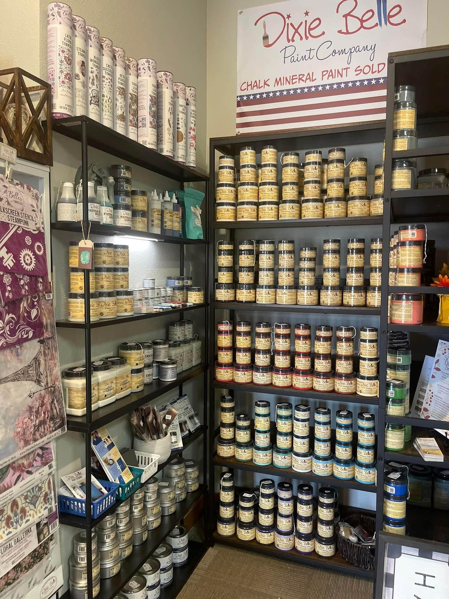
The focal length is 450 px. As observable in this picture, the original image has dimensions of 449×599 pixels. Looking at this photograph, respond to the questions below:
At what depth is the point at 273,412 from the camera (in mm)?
2668

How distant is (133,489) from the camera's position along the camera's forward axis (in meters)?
1.76

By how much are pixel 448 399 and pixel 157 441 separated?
120 centimetres

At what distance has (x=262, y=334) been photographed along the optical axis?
227 cm

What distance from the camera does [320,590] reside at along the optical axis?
2109 mm

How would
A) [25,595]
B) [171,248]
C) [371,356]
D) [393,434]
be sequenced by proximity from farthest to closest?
1. [171,248]
2. [371,356]
3. [393,434]
4. [25,595]

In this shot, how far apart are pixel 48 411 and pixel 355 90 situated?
215 centimetres

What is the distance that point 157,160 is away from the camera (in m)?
2.00

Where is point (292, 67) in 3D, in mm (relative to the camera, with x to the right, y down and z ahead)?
(377, -1292, 2494)

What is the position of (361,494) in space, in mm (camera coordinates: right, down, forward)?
(755, 1073, 2467)

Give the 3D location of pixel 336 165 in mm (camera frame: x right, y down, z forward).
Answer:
(521, -628, 2096)

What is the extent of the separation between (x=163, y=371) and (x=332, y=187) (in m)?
1.17

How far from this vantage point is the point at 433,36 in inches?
88.4

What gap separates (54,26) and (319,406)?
7.03ft

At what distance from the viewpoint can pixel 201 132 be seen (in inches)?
105

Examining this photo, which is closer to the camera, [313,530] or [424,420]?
[424,420]

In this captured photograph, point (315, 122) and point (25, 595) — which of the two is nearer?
point (25, 595)

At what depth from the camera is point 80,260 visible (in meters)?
1.46

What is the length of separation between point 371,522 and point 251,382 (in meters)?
0.94

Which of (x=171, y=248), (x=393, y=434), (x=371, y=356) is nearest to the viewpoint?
(x=393, y=434)

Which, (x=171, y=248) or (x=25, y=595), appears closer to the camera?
(x=25, y=595)

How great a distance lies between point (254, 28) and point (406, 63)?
1316 mm

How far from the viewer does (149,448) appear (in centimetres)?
197
